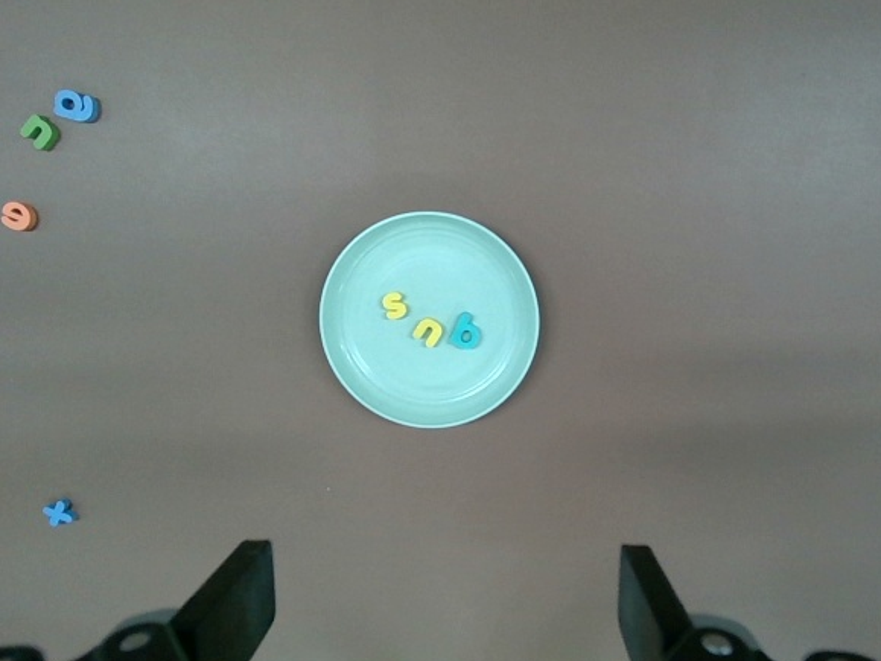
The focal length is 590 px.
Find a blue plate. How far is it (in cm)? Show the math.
Position in the image: (451, 268)
Endpoints: (320, 319), (539, 319)
Span in the image = 539 − 320 = 219 px
Physical span ≈ 20.0 cm
Depth = focal length × physical span ÷ span in the image = 590 × 20.0 ÷ 219 = 53.9 cm
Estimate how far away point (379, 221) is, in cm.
51.5
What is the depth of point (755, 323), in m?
0.557
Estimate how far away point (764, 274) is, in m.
0.547
